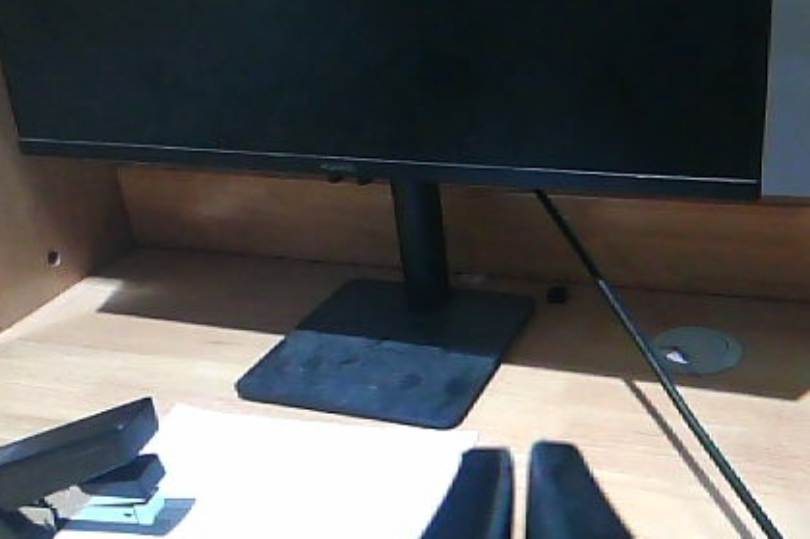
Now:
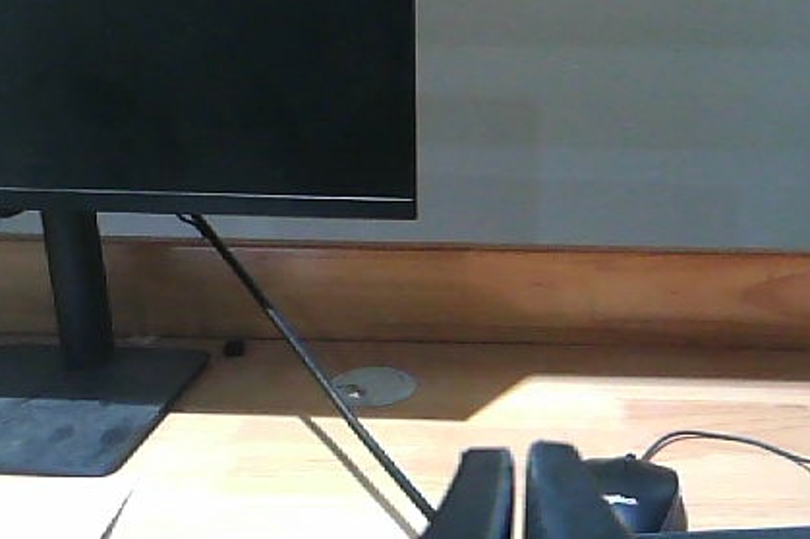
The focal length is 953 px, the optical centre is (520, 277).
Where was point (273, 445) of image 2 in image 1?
[600, 411]
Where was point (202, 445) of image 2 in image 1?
[534, 403]
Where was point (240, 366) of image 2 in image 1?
[563, 315]
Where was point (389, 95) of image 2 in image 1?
[738, 70]
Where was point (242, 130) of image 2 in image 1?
[581, 106]
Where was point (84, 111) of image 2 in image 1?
[432, 87]
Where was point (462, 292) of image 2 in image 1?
[795, 250]
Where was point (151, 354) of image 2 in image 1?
[483, 298]
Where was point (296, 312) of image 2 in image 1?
[619, 260]
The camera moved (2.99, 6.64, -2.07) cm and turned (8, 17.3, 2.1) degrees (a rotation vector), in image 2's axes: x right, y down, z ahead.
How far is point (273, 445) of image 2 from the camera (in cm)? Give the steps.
Match in image 1: (600, 411)
Lens distortion: small
Corrected for the turn = (600, 411) rotated by (-8, -17.3, -2.1) degrees = (314, 558)
Shift in y = 558 - 445 = 113 px
Pixels from centre = 558 - 277 = 281 px
Depth = (focal length * move down - pixels from centre * move ahead) / shift = (953 * 6.64 - 281 * (-2.07)) / 113 = (6327.92 - (-581.67)) / 113 = 6909.59 / 113 = 61.1 cm
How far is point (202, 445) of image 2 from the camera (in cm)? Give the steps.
Match in image 1: (534, 403)
Lens distortion: small
Corrected for the turn = (534, 403) rotated by (-8, -17.3, -2.1) degrees = (242, 556)
Shift in y = 556 - 445 = 111 px
Pixels from centre = 556 - 277 = 279 px
Depth = (focal length * move down - pixels from centre * move ahead) / shift = (953 * 6.64 - 279 * (-2.07)) / 111 = (6327.92 - (-577.53)) / 111 = 6905.45 / 111 = 62.2 cm
